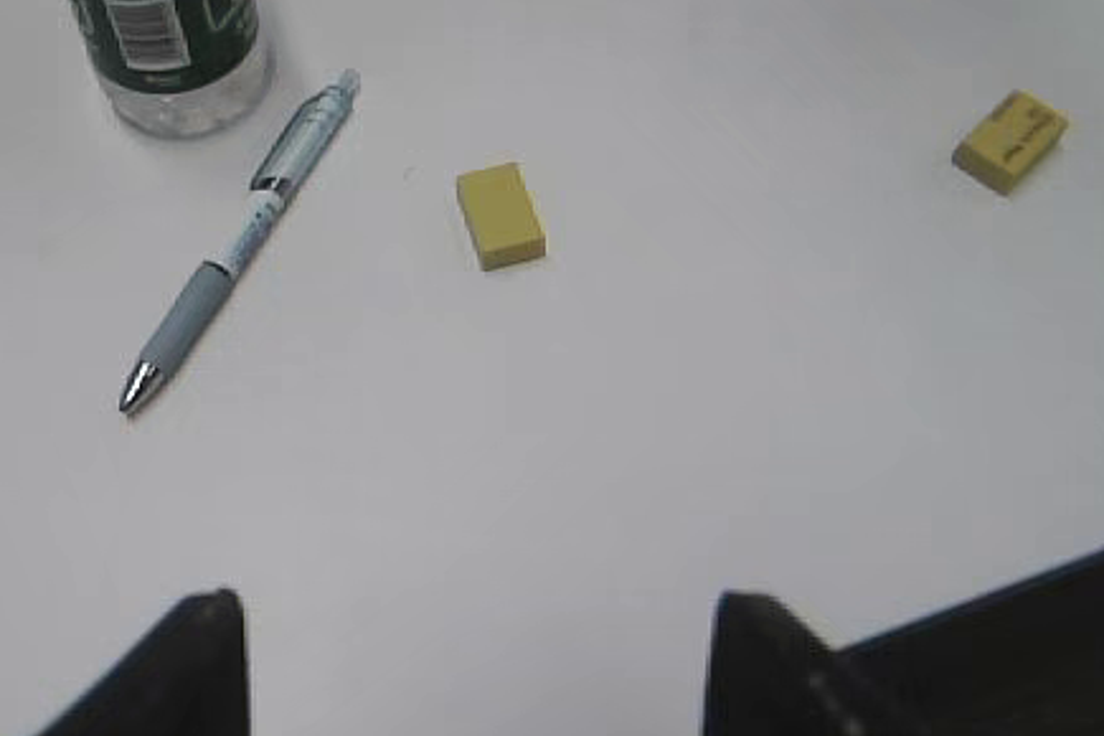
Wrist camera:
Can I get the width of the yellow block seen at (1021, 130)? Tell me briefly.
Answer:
The width of the yellow block seen at (1021, 130) is 0.022 metres.
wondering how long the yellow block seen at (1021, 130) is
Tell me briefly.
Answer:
Measured end to end, the yellow block seen at (1021, 130) is approximately 0.033 metres.
